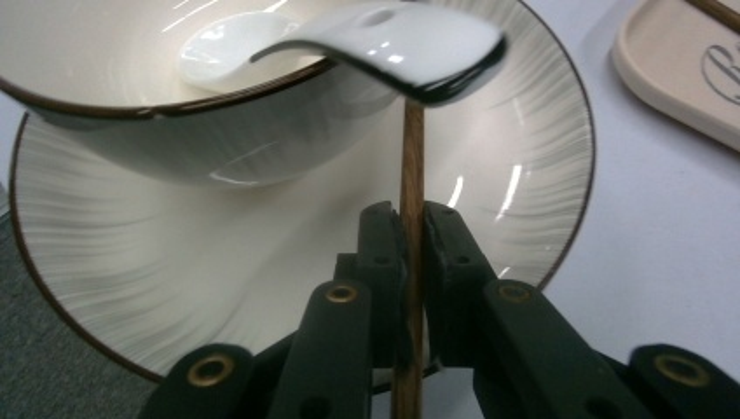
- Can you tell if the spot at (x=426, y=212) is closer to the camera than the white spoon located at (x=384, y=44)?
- no
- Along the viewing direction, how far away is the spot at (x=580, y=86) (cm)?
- ~12.5 cm
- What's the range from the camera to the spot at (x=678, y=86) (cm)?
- ~16.3 cm
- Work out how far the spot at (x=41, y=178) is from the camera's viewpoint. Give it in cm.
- ~11.6 cm
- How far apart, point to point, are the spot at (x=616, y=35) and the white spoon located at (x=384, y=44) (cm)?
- ~15.9 cm
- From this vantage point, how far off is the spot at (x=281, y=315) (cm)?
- ~11.5 cm
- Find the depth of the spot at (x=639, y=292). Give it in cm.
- ~12.5 cm
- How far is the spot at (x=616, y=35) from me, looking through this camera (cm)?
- ~16.4 cm
